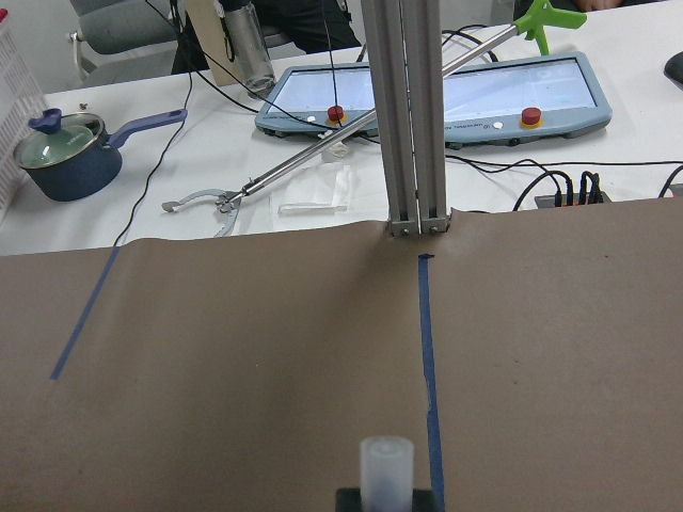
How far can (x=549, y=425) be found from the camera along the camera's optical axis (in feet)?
1.33

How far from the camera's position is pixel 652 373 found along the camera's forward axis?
0.42 meters

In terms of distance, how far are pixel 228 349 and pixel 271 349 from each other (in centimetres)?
4.7

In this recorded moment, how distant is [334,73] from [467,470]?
83.1 centimetres

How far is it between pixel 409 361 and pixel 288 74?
0.77m

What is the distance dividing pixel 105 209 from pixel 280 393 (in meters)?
0.60

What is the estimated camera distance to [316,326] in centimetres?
51.1

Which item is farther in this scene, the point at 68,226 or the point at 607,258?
the point at 68,226

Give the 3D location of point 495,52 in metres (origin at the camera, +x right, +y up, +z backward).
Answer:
(0.302, 0.399, -0.976)

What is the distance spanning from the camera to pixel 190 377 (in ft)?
1.63

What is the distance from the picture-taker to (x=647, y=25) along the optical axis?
0.97 metres

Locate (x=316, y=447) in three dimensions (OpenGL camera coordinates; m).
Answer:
(-0.023, -0.167, -0.427)

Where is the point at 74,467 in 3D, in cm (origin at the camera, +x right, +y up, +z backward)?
(-24.8, -19.8, -45.5)

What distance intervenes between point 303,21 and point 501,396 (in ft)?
3.80

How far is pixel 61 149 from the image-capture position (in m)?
0.88

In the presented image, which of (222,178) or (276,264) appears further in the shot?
(222,178)

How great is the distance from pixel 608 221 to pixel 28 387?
0.65 metres

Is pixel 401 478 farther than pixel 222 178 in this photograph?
No

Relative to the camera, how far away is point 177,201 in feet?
2.85

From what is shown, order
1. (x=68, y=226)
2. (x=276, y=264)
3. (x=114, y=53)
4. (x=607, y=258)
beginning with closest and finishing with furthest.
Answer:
(x=607, y=258), (x=276, y=264), (x=68, y=226), (x=114, y=53)

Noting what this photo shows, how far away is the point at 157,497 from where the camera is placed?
0.42 metres

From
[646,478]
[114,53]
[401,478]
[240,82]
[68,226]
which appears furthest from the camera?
[114,53]

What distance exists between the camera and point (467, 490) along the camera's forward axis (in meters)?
0.38
